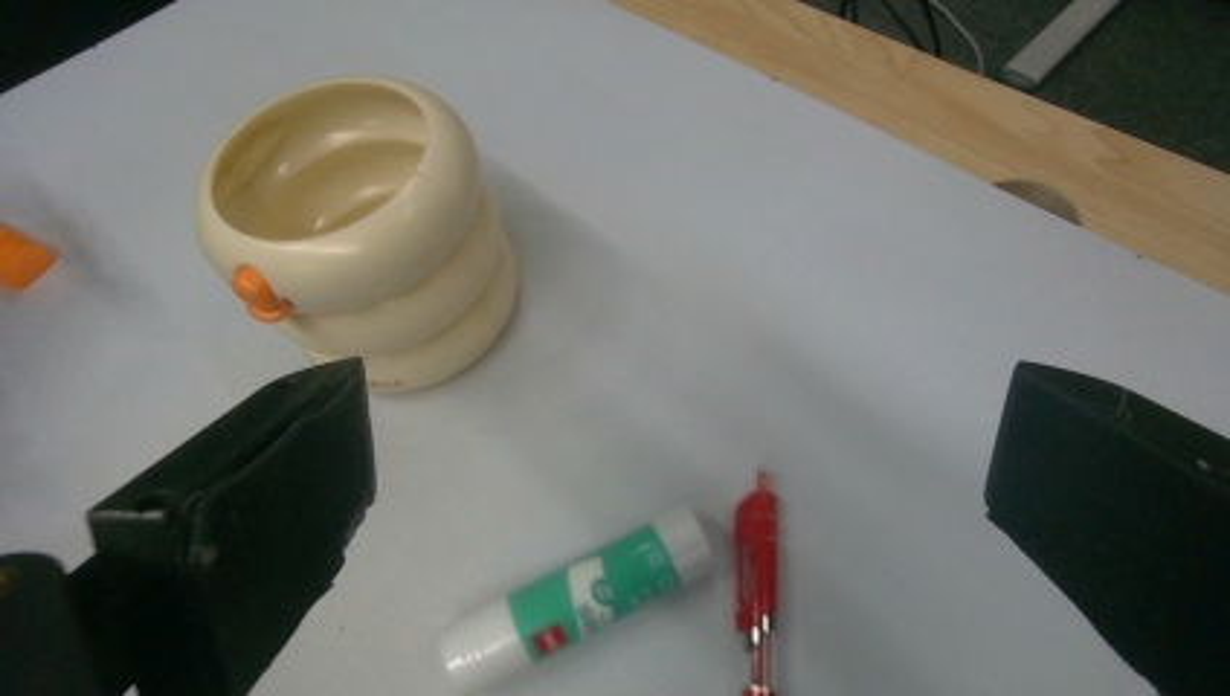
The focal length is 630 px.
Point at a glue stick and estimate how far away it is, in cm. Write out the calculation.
Pixel: (552, 613)
Edges: (560, 570), (592, 632)
Size in the image = √((592 − 560)² + (632 − 570)²) = 70 px
Real size ≈ 2.3 cm
Distance from the camera = focal length × real size / size in the image = 630 × 2.3 / 70 = 20.7 cm
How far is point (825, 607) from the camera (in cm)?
22.5
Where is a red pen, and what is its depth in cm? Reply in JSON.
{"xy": [758, 506], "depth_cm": 23.7}
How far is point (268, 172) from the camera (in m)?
0.246
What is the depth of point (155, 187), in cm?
36.5
